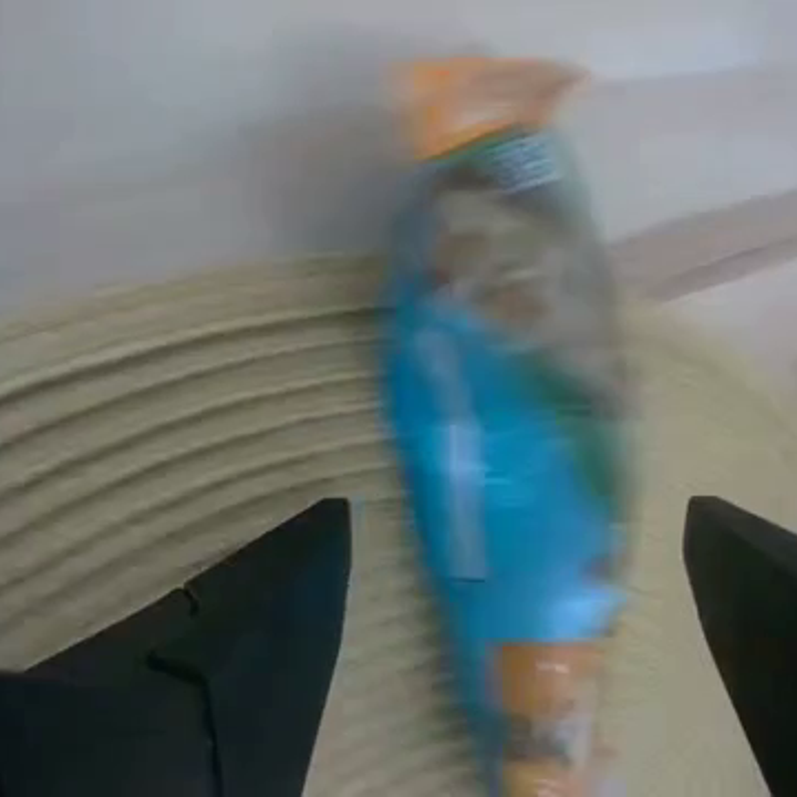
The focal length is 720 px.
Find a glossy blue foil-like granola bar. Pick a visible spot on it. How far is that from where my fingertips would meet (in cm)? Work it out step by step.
Where the fingertips would meet: pixel (521, 524), depth ≈ 10.9 cm
Glossy blue foil-like granola bar: pixel (499, 452), depth ≈ 11.4 cm
Forward = object depth − fingertip depth = 11.4 − 10.9 = 0.5 cm
Right of the fingertips ≈ -0.3 cm
Down from the fingertips ≈ -1.0 cm
Distance = √(forward² + right² + down²) = √(0.5² + (-0.3)² + (-1.0)²) = 1.2 cm
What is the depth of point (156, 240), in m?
0.107
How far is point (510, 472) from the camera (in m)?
0.115
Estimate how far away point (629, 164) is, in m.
0.159
